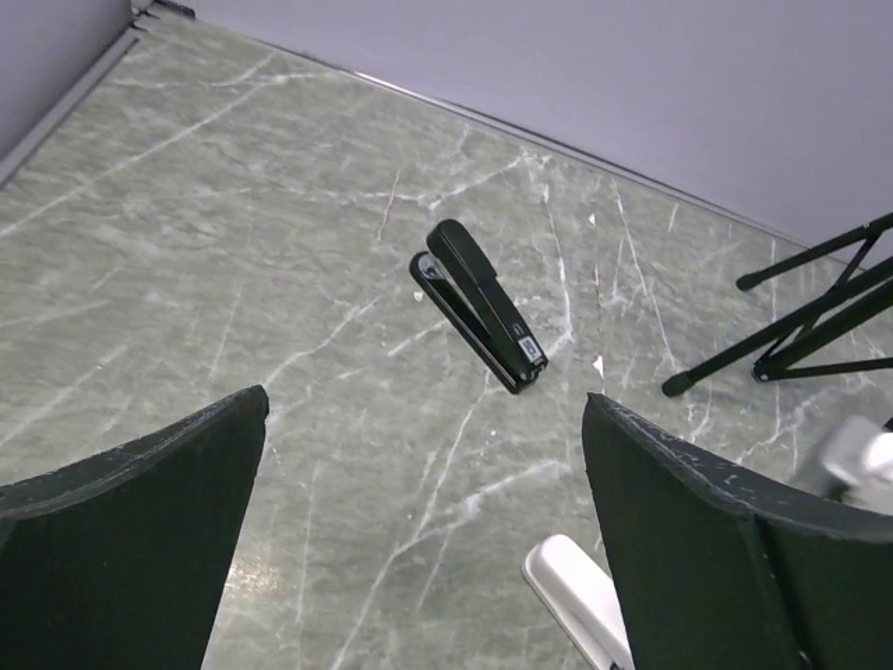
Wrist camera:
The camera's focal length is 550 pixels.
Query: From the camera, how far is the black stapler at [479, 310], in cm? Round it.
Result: 45 cm.
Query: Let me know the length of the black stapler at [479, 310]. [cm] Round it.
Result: 14 cm.
